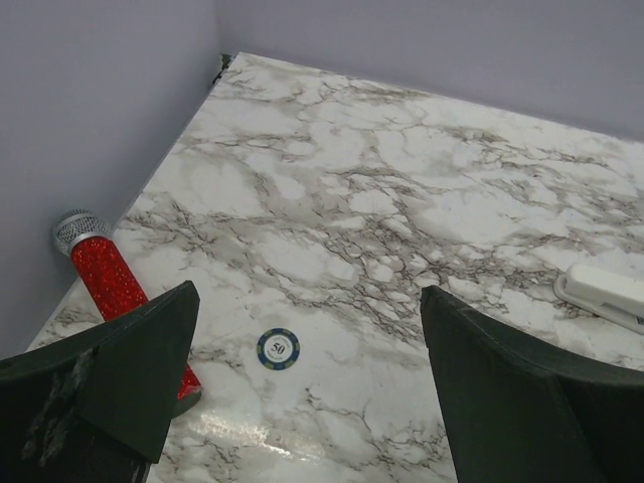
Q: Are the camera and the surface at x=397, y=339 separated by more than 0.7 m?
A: no
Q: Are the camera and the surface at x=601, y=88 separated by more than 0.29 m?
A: yes
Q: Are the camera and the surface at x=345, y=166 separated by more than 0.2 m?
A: yes
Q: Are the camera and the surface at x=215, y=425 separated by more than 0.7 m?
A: no
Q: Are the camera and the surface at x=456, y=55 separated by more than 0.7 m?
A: no
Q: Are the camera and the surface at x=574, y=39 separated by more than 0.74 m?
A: no
